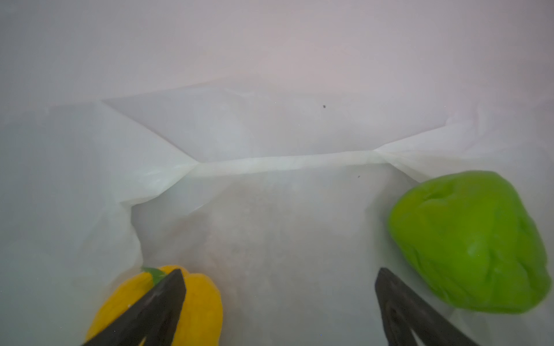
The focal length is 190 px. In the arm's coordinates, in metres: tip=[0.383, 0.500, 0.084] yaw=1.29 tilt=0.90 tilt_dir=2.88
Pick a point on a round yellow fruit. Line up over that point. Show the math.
Round yellow fruit: pixel (200, 319)
Going straight down, the gripper lands at: (278, 273)
Offset right in the image ≈ -0.043 m
Offset up in the image ≈ -0.020 m
Image right, in the arm's axes = (cos(yaw), sin(yaw)) = (cos(1.29), sin(1.29)) = (0.277, 0.961)
Image up, in the arm's axes = (-sin(yaw), cos(yaw)) = (-0.961, 0.277)
Move = offset right * image right + offset up * image up = -0.043 * (0.277, 0.961) + (-0.020) * (-0.961, 0.277) = (0.007, -0.047) m
New position = tip + move = (0.383, 0.500) + (0.007, -0.047) = (0.390, 0.453) m
Length of the move = sqrt(0.007^2 + (-0.047)^2) = 0.048 m
Lined up to begin with (within 0.02 m)? 0.048 >= 0.02, so no
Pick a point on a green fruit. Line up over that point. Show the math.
Green fruit: pixel (462, 228)
Going straight down, the gripper lands at: (278, 273)
Offset right in the image ≈ 0.112 m
Offset up in the image ≈ 0.024 m
Image right, in the arm's axes = (cos(yaw), sin(yaw)) = (cos(1.29), sin(1.29)) = (0.277, 0.961)
Image up, in the arm's axes = (-sin(yaw), cos(yaw)) = (-0.961, 0.277)
Move = offset right * image right + offset up * image up = 0.112 * (0.277, 0.961) + 0.024 * (-0.961, 0.277) = (0.008, 0.114) m
New position = tip + move = (0.383, 0.500) + (0.008, 0.114) = (0.391, 0.614) m
Length of the move = sqrt(0.008^2 + 0.114^2) = 0.114 m
Lined up to begin with (within 0.02 m)? 0.114 >= 0.02, so no
